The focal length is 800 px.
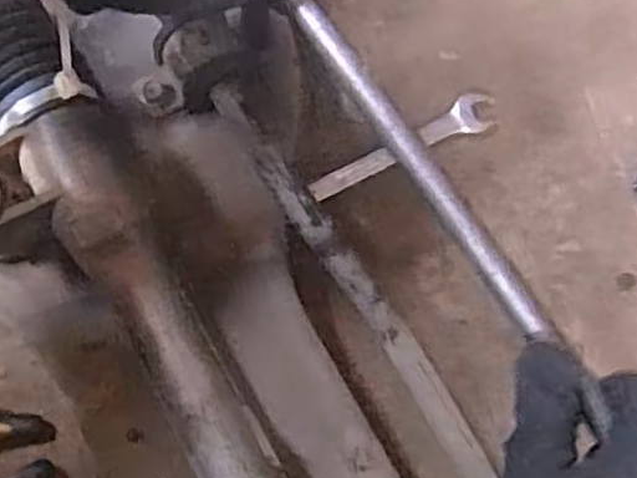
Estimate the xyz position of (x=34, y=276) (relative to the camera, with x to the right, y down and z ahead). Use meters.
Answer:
(-0.162, 0.022, 0.443)

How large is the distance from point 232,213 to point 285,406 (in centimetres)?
11.4

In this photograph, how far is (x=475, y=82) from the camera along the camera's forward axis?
0.57m

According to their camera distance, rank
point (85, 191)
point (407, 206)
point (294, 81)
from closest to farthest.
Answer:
1. point (85, 191)
2. point (294, 81)
3. point (407, 206)

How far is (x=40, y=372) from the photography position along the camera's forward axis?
49.1cm

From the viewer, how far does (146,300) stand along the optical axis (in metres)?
0.40

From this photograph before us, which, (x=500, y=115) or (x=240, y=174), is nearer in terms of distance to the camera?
(x=240, y=174)

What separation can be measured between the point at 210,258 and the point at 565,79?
0.939 ft

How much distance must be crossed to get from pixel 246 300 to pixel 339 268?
0.186 ft

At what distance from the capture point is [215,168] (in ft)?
1.50

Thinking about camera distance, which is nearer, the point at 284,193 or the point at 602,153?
the point at 284,193

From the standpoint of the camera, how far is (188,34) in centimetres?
43.2

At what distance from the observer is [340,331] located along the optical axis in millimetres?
509

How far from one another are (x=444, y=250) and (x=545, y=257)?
0.223ft

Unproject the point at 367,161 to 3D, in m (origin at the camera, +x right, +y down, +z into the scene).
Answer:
(0.032, -0.052, 0.540)

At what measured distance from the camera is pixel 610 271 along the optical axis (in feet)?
1.79

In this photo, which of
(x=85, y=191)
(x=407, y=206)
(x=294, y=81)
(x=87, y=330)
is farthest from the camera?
(x=407, y=206)

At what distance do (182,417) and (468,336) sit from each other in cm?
21.6

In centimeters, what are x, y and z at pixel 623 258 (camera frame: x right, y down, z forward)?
(19.9, 1.3, 54.7)

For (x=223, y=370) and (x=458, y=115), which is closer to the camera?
(x=223, y=370)

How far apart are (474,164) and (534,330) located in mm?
211

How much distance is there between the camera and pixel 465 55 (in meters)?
0.57

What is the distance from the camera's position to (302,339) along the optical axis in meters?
0.46
